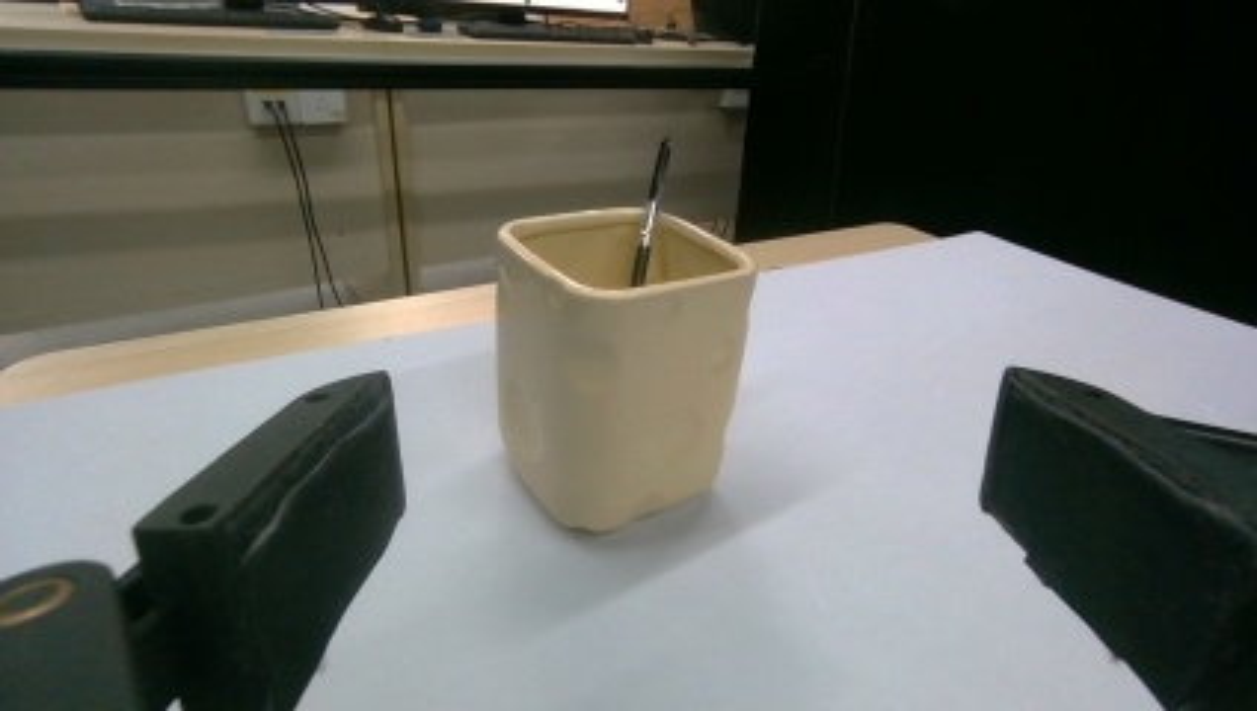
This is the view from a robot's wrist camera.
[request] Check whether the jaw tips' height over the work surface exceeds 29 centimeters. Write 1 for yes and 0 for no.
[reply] 0
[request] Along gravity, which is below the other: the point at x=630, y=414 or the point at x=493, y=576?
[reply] The point at x=493, y=576 is lower.
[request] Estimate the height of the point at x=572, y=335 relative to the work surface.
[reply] It's 9.4 centimeters up.
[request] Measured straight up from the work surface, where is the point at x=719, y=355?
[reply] Its height is 7.8 centimeters.
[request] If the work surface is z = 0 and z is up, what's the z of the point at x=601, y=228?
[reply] It's 10.3 centimeters up.
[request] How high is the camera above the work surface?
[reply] The camera is at 19.4 centimeters.
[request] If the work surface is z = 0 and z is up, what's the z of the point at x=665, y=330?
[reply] It's 9.5 centimeters up.
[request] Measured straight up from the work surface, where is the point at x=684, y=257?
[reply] Its height is 9.7 centimeters.
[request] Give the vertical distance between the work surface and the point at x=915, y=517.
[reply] It's 0.0 centimeters up.
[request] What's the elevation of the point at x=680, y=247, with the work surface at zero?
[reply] It's 10.0 centimeters up.
